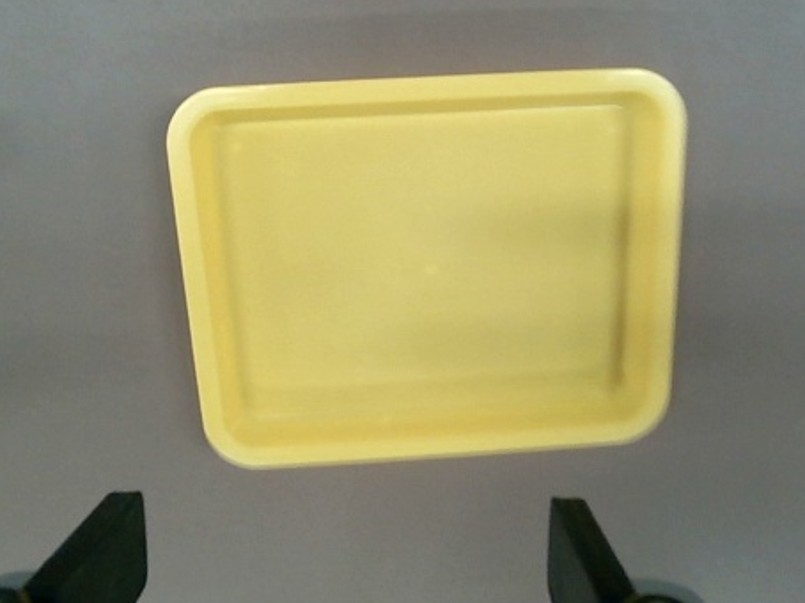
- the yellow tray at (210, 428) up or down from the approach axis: Down.
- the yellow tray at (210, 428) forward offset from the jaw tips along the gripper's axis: 31 cm.
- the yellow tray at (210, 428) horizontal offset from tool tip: Left by 12 cm.
